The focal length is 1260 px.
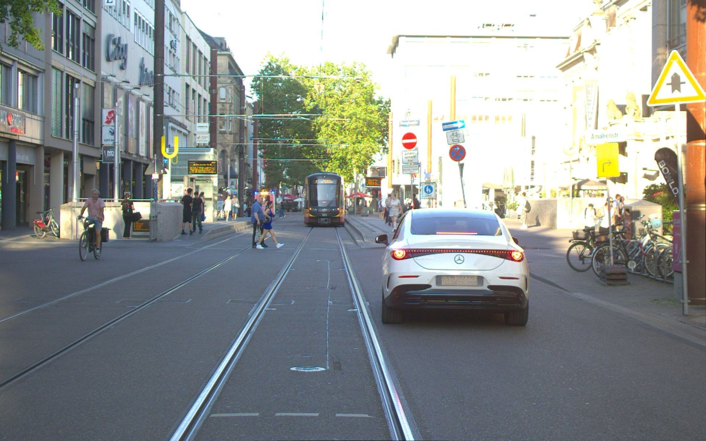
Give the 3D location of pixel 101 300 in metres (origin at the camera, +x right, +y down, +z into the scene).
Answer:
(-3.84, 1.29, 19.38)

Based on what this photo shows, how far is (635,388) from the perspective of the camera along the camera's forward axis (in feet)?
35.0

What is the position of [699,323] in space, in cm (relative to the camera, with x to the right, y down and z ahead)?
(463, 142, 1671)

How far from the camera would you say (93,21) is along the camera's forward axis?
2690 inches

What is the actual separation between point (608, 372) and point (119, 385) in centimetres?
448

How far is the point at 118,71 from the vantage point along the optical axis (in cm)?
7656

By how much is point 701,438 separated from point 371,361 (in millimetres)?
4361

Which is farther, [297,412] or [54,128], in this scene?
[54,128]

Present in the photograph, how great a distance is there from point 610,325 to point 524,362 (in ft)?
14.6

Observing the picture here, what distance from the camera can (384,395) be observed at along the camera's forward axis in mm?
10274

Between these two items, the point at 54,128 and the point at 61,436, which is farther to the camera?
the point at 54,128

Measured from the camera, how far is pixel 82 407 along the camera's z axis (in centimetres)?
933

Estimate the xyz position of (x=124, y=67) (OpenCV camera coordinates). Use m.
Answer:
(-14.10, -9.23, 78.71)

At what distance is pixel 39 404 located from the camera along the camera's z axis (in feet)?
31.3

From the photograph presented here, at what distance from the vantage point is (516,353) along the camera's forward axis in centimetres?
1310

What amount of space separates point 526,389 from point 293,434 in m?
2.79

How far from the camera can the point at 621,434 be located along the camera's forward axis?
8.58m

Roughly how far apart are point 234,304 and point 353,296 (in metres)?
2.56

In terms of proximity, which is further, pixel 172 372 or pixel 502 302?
pixel 502 302

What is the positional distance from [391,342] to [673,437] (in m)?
5.86

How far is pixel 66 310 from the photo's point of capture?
17.5 metres

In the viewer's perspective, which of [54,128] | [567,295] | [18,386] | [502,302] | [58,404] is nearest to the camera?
[58,404]

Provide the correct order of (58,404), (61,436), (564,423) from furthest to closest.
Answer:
(58,404) → (564,423) → (61,436)
